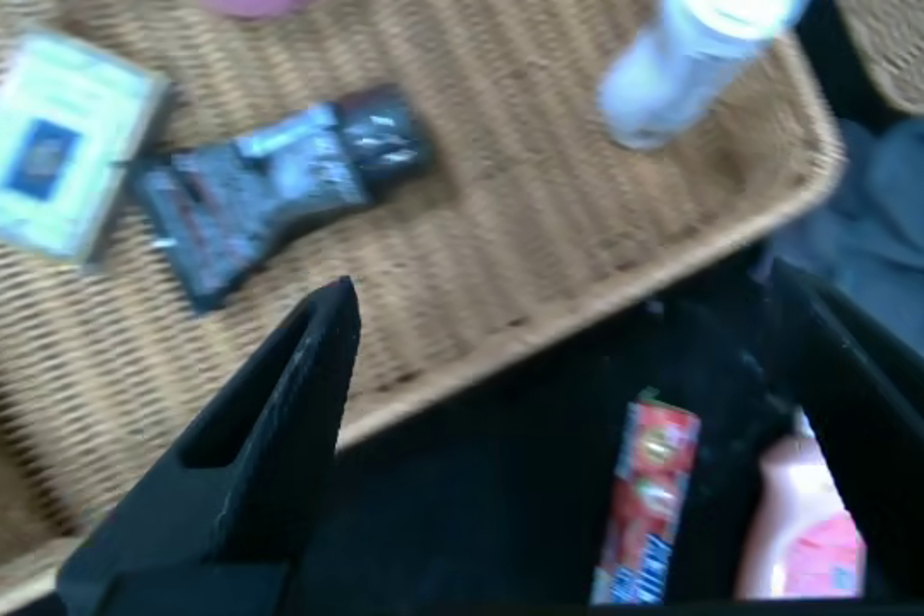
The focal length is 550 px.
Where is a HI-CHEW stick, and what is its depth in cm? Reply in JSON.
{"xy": [652, 503], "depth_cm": 26.9}
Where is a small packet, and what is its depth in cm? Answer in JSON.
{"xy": [57, 146], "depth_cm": 24.1}
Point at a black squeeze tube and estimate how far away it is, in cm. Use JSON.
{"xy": [281, 171], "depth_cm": 23.6}
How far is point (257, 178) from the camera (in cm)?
23.7
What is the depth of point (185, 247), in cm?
24.3
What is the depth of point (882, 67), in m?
0.307
